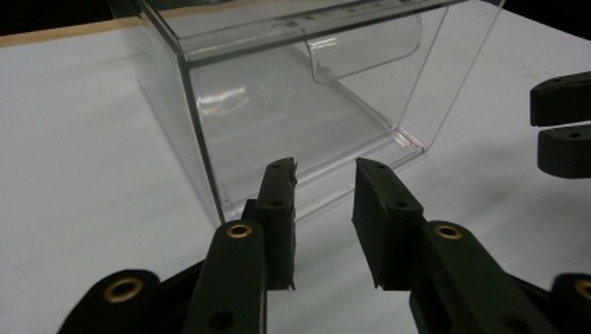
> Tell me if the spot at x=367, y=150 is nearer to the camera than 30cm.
yes
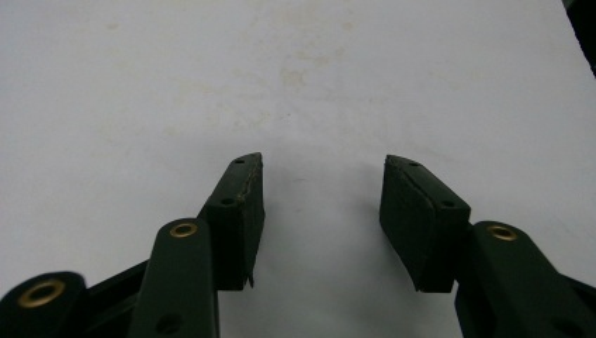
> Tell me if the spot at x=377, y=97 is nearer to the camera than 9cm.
no
